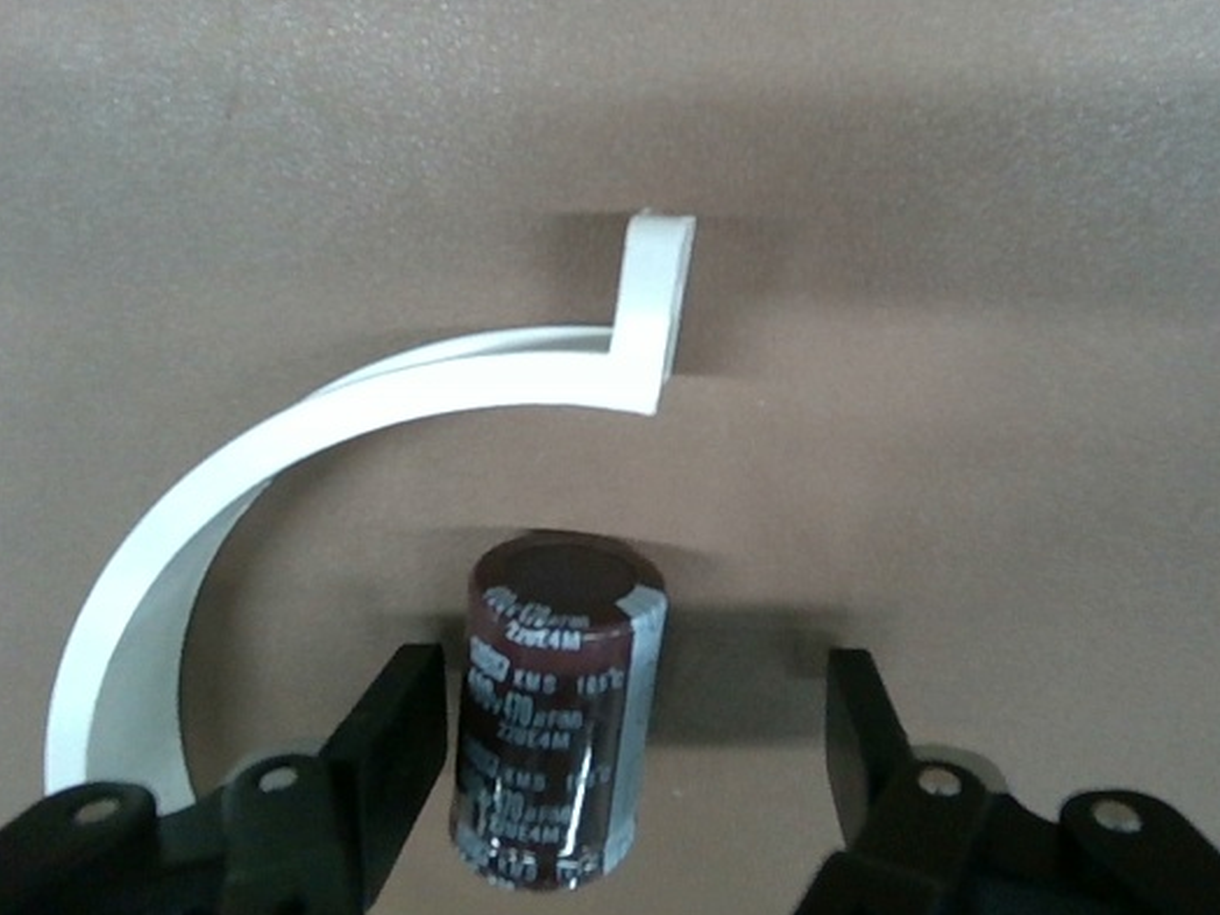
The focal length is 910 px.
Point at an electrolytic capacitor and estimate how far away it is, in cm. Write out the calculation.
Position in the image: (555, 706)
Endpoints: (459, 705), (647, 719)
Size in the image = sqrt((647 - 459)**2 + (719 - 705)**2) = 189 px
Real size ~ 2.8 cm
Depth = focal length * real size / size in the image = 910 * 2.8 / 189 = 13.5 cm
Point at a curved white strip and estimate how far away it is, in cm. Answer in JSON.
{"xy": [357, 424], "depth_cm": 12.1}
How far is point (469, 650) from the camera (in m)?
0.132
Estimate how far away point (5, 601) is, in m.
0.158
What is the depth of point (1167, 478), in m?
0.145
